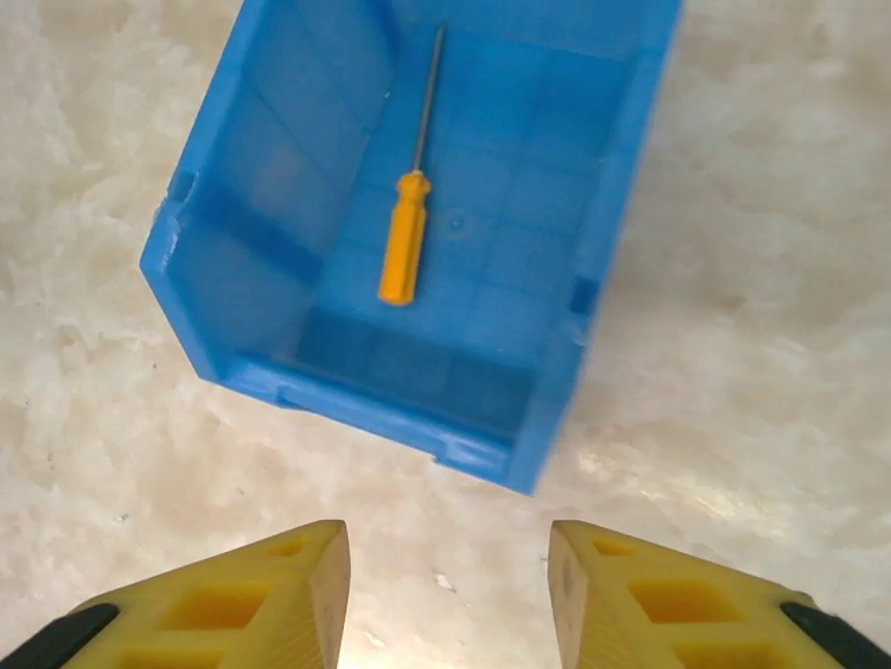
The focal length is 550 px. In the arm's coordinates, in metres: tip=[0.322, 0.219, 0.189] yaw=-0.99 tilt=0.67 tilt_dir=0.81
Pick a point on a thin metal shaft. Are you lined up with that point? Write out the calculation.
Thin metal shaft: pixel (440, 31)
Going straight down, the gripper lands at: (502, 494)
Gap right in the picture ≈ -0.031 m
Gap up in the picture ≈ 0.245 m
Picture right, in the arm's axes = (cos(yaw), sin(yaw)) = (cos(-0.99), sin(-0.99)) = (0.549, -0.836)
Picture up, in the arm's axes = (-sin(yaw), cos(yaw)) = (0.836, 0.549)
Move = gap right · picture right + gap up · picture up = -0.031 · (0.549, -0.836) + 0.245 · (0.836, 0.549) = (0.188, 0.160) m
New position = tip + move = (0.322, 0.219) + (0.188, 0.160) = (0.510, 0.379) m
Length of the move = √(0.188² + 0.160²) = 0.247 m
Lined up (within 0.02 m)? 0.247 ≥ 0.02, so no
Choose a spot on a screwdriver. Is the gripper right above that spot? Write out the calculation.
Screwdriver: pixel (409, 215)
Going straight down, the gripper lands at: (502, 494)
Gap right in the picture ≈ -0.044 m
Gap up in the picture ≈ 0.132 m
Picture right, in the arm's axes = (cos(yaw), sin(yaw)) = (cos(-0.99), sin(-0.99)) = (0.549, -0.836)
Picture up, in the arm's axes = (-sin(yaw), cos(yaw)) = (0.836, 0.549)
Move = gap right · picture right + gap up · picture up = -0.044 · (0.549, -0.836) + 0.132 · (0.836, 0.549) = (0.086, 0.109) m
New position = tip + move = (0.322, 0.219) + (0.086, 0.109) = (0.408, 0.328) m
Length of the move = √(0.086² + 0.109²) = 0.139 m
Lined up (within 0.02 m)? 0.139 ≥ 0.02, so no
